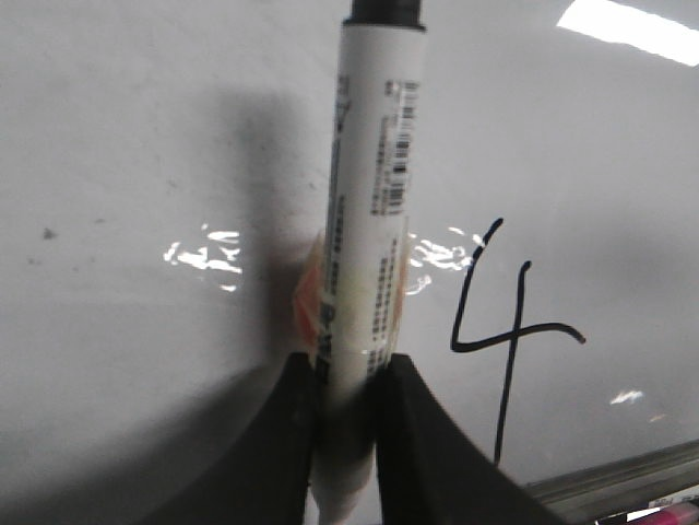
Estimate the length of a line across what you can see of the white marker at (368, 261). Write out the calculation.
True span ≈ 1.4 cm
Edge pixels: (324, 258), (401, 264)
Span in the image = √((401 − 324)² + (264 − 258)²) = 77 px
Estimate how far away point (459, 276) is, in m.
0.164
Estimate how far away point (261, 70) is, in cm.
12.5
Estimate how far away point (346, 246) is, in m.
0.091
